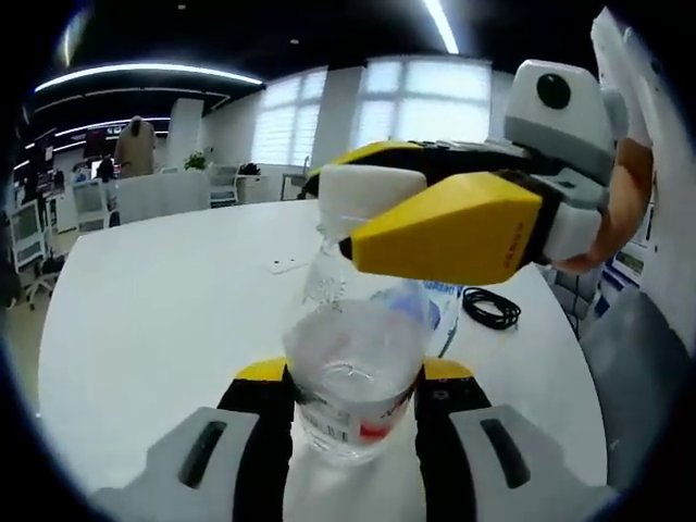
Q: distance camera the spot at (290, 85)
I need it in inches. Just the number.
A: 122.9
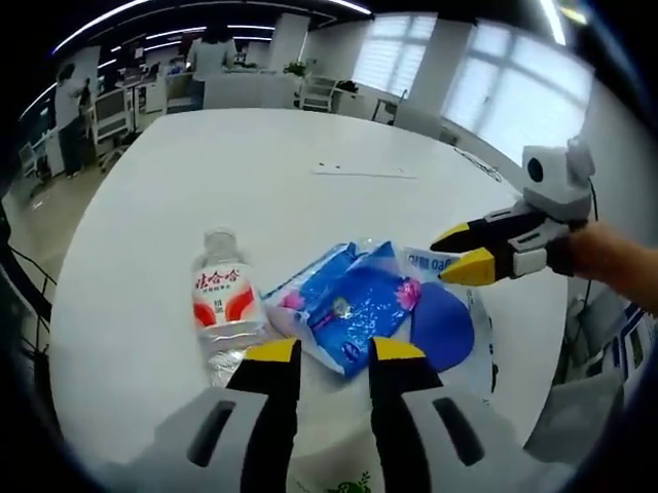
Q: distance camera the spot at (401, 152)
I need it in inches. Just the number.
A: 26.5
